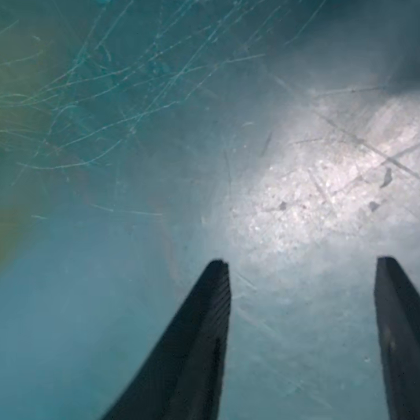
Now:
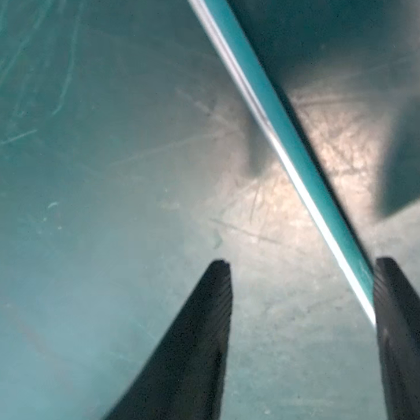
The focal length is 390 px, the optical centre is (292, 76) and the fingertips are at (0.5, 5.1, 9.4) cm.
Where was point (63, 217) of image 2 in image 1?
[252, 137]
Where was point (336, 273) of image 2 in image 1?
out of view
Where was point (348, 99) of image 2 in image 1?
out of view
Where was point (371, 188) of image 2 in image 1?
out of view
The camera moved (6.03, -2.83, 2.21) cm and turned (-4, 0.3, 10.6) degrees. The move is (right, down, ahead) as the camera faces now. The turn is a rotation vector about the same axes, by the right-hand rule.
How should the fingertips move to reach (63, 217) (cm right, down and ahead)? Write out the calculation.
Match in image 1: (252, 137)
Lens distortion: small
Without the rotation = (252, 137) rotated by (4, -0.3, -10.6) degrees = (260, 116)
Parallax in x = 260 - 63 = 197 px
Pixels from centre = 260 - 292 = -32 px
Depth = (focal length * move right - pixels from centre * move ahead) / parallax = (390 * 6.03 - (-32) * 2.21) / 197 = (2351.7 - (-70.72)) / 197 = 2422.42 / 197 = 12.3 cm
Right of the camera ≈ -7.2 cm
Down from the camera ≈ 4.2 cm
Offset = (right, down, depth) - fingertips = (-7.2, 4.2, 12.3) - (0.5, 5.1, 9.4) = (-7.7, -0.9, 2.9) cm
If I closed now, would that point be between the fingertips? no
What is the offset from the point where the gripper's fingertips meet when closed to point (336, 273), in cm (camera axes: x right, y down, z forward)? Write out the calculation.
Match in image 1: out of view, so can't triangulate
Depth ≈ 11.5 cm
Right of the camera ≈ 1.3 cm
Down from the camera ≈ 5.4 cm
Offset = (right, down, depth) - fingertips = (1.3, 5.4, 11.5) - (0.5, 5.1, 9.4) = (0.8, 0.3, 2.1) cm
If I closed now, would that point be between the fingertips? no
